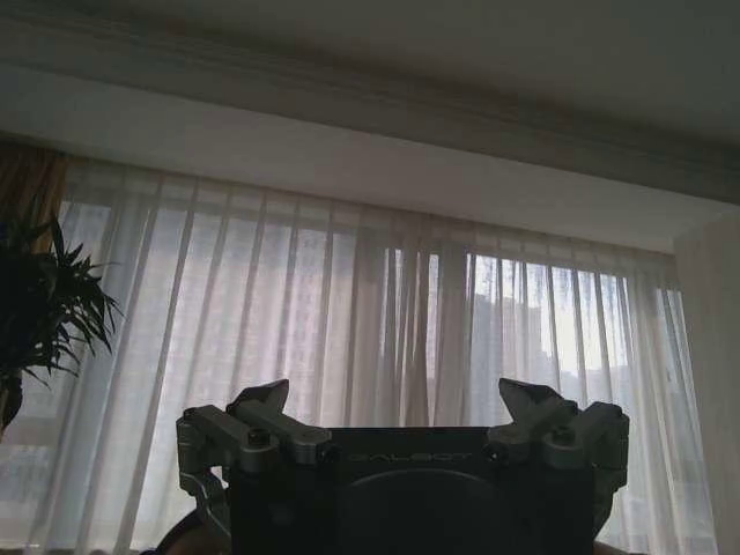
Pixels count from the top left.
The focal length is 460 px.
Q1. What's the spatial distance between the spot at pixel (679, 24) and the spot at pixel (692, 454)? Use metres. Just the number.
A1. 2.49

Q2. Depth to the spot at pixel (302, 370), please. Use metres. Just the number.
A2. 2.41

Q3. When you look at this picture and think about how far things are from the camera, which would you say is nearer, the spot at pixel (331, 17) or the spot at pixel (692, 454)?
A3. spot at pixel (331, 17)

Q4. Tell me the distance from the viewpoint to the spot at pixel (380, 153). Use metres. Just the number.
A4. 2.00

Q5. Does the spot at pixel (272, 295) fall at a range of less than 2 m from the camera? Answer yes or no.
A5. No

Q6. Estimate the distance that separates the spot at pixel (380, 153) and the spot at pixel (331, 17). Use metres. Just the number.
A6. 0.58

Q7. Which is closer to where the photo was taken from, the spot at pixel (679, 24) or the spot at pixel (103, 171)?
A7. spot at pixel (679, 24)

